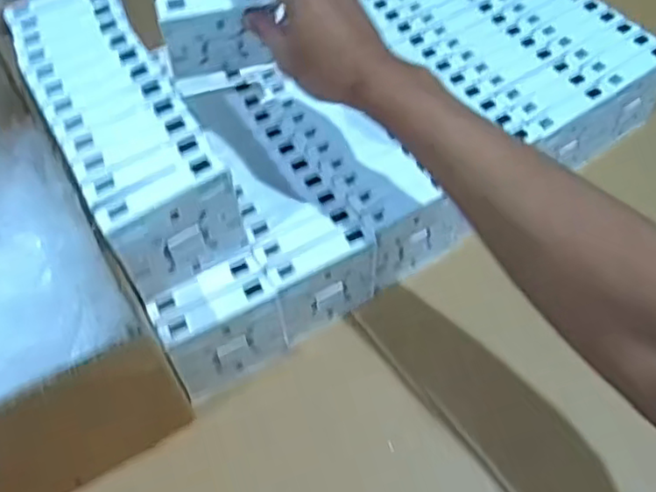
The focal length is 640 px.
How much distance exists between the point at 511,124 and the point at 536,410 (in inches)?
9.27

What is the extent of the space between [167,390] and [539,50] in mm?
449

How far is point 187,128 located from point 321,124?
0.16 m

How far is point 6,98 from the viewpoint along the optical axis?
21.57 inches

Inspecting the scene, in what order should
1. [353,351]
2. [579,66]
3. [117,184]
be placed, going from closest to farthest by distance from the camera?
[117,184] < [353,351] < [579,66]

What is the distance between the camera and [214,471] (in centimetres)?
46.6

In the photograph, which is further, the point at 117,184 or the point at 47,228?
the point at 47,228

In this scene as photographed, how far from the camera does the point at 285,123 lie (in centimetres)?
55.9

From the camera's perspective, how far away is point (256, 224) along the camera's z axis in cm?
49.5

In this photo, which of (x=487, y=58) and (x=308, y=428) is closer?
(x=308, y=428)

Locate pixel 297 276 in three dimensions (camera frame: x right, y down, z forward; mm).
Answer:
(-22, 22, 467)

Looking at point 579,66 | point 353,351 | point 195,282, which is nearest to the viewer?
point 195,282

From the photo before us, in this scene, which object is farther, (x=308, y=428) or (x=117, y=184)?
(x=308, y=428)

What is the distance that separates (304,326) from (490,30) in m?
0.34

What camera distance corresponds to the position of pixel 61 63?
476 mm

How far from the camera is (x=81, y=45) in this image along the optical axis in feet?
1.59

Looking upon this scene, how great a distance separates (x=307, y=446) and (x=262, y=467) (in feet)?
0.12

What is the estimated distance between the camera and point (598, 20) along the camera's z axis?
2.026 feet

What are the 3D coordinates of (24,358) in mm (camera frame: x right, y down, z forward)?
(-199, 74, 418)

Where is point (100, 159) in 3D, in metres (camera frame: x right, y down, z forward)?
(-0.151, -0.057, 0.422)

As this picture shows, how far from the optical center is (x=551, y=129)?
54.3 centimetres

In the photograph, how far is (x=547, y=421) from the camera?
0.47 meters

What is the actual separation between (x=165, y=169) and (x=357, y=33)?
0.15 meters
